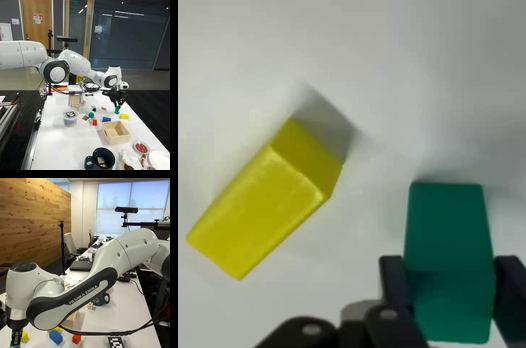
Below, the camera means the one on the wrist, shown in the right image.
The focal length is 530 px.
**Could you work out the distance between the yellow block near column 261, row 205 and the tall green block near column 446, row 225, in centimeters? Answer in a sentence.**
Between the yellow block near column 261, row 205 and the tall green block near column 446, row 225, the distance is 6.9 centimeters.

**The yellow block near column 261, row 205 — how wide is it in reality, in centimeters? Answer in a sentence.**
From the image, the width of the yellow block near column 261, row 205 is estimated at 2.9 centimeters.

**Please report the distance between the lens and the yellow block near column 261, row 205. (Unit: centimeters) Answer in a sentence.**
In this image, the depth of the yellow block near column 261, row 205 is roughly 19.7 centimeters.

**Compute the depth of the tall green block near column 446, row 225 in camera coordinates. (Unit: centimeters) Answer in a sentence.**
From where the picture was taken, the tall green block near column 446, row 225 is about 18.5 centimeters away.

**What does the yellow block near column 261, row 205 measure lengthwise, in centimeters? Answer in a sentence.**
Along its longest axis, the yellow block near column 261, row 205 measures 6.4 centimeters.

